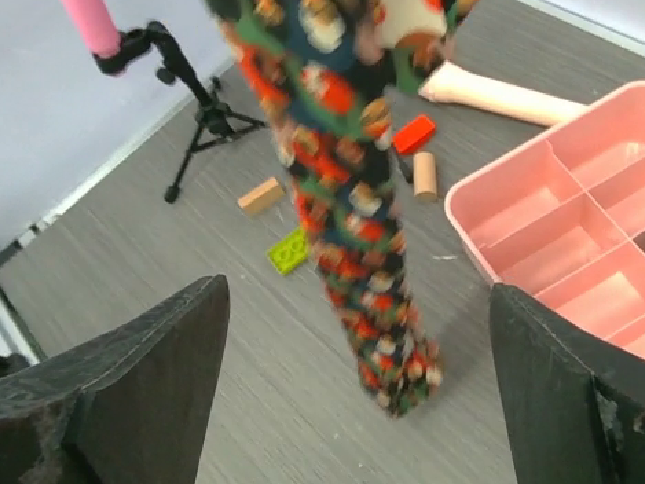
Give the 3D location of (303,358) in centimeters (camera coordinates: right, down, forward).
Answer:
(-1.8, 11.6, 60.1)

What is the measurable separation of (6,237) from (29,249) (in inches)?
4.00

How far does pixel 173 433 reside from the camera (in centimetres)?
11.6

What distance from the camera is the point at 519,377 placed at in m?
0.12

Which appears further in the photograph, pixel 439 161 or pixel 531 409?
pixel 439 161

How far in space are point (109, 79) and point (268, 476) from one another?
56.2 centimetres

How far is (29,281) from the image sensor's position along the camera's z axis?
0.76 metres

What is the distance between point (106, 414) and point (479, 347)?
502mm

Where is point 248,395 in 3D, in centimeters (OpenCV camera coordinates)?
(-7.2, 15.2, 60.2)

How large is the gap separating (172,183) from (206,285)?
0.63 meters

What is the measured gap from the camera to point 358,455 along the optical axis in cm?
54.1

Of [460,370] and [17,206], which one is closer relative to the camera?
[460,370]

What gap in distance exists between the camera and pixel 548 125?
620 millimetres

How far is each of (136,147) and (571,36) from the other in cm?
57.4

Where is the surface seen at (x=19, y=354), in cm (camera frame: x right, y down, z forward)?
(-33.8, 12.5, 69.4)

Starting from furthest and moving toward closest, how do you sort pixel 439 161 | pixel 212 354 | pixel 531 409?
pixel 439 161 → pixel 212 354 → pixel 531 409

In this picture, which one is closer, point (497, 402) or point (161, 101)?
point (497, 402)

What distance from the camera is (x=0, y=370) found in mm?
585

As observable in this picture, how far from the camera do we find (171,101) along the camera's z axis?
0.84m

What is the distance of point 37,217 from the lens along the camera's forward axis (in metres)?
0.87

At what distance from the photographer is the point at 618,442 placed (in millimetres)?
74

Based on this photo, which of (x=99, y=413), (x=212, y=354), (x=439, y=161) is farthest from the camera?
(x=439, y=161)
